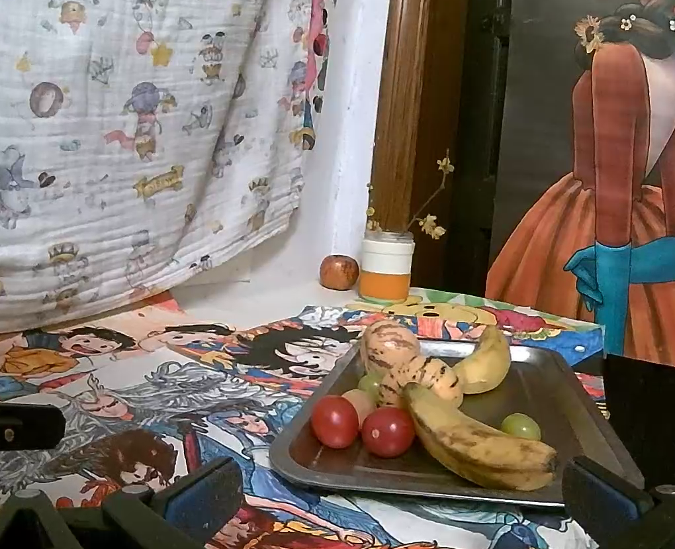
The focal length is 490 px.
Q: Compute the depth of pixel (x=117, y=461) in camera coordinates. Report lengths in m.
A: 0.225 m
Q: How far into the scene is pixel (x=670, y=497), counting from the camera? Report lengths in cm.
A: 7.0 cm
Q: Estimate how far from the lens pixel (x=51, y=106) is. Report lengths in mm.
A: 403 mm
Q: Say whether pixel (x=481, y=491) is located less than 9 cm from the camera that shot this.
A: no
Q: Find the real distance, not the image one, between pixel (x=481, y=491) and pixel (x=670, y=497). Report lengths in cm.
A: 15.7 cm
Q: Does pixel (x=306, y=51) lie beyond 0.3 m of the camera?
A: yes
